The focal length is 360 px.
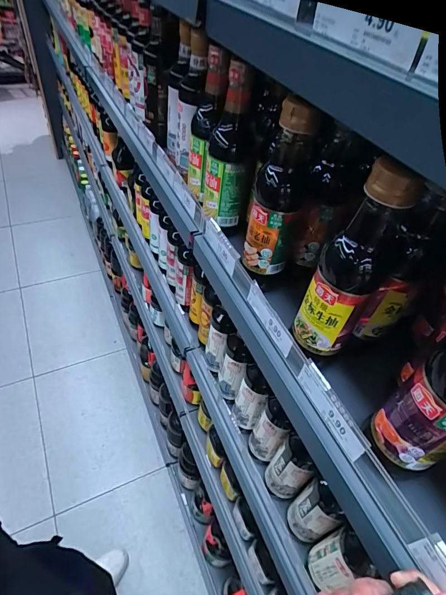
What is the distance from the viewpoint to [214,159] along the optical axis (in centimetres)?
49.7

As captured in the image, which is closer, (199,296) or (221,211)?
(221,211)

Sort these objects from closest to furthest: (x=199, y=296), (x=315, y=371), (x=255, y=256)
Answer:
(x=315, y=371) → (x=255, y=256) → (x=199, y=296)

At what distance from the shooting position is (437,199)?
12.19 inches

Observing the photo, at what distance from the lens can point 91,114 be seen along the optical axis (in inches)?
63.01

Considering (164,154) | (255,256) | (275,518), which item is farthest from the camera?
(164,154)

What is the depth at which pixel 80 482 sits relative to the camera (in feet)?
4.489

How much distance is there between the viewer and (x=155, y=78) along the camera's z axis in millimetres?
687

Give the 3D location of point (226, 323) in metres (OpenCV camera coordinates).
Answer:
(0.006, 0.047, 0.651)

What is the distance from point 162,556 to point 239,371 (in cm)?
97.5

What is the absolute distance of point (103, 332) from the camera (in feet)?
6.090

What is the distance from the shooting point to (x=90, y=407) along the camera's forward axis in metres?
1.603

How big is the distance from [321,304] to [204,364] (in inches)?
18.01

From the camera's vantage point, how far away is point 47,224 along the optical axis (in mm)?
2530

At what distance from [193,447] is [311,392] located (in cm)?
71.1

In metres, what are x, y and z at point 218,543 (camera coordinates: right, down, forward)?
(-0.012, 0.691, 1.000)

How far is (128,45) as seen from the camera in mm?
855

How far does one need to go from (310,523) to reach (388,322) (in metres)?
0.331

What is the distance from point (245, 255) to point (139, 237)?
677 millimetres

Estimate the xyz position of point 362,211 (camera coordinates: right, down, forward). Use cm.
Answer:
(11.6, -7.1, 29.6)

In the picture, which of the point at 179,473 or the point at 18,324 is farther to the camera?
the point at 18,324

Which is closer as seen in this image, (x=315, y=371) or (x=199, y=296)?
(x=315, y=371)

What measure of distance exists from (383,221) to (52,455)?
1.574 metres
